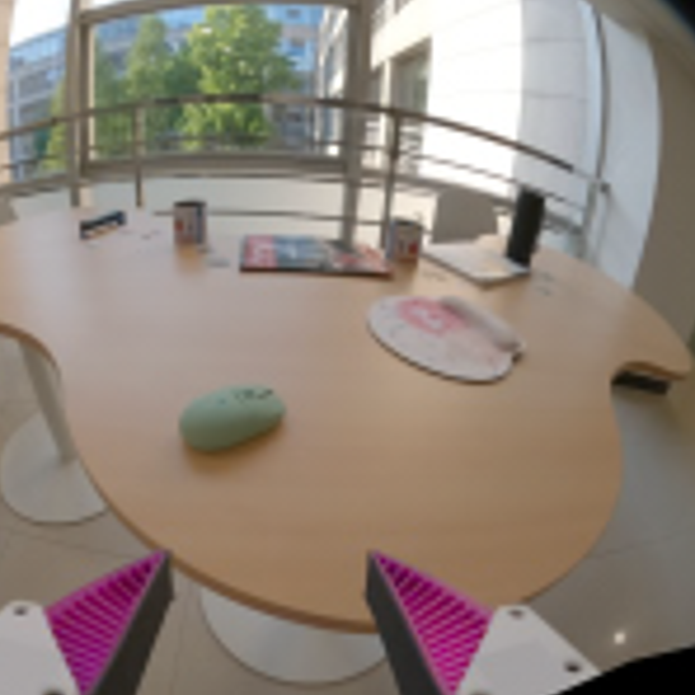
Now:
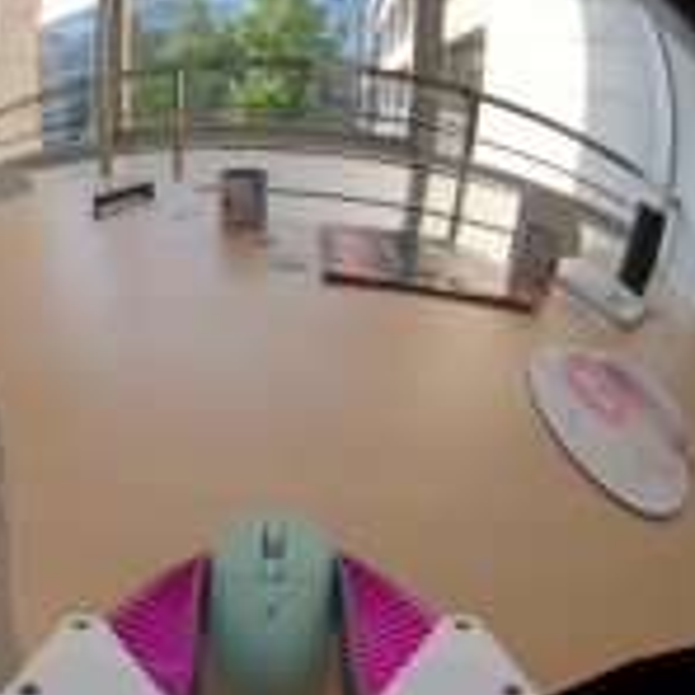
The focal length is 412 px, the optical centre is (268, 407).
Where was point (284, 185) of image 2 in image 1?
[231, 207]
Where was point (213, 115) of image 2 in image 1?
[170, 144]
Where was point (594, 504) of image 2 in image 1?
[400, 369]
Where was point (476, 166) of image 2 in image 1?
[401, 177]
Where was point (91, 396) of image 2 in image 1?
[103, 332]
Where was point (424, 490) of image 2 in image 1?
[281, 358]
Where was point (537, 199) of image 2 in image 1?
[452, 200]
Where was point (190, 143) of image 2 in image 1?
[149, 172]
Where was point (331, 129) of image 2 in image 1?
[272, 154]
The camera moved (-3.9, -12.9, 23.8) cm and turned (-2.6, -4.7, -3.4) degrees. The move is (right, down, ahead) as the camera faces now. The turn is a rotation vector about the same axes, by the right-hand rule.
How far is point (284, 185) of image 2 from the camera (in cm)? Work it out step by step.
In image 1: (231, 207)
Lens distortion: too large to triangulate
Estimated depth ≈ 173.3 cm
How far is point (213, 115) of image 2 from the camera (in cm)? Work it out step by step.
In image 1: (170, 144)
Lens distortion: too large to triangulate
Estimated depth ≈ 153.7 cm
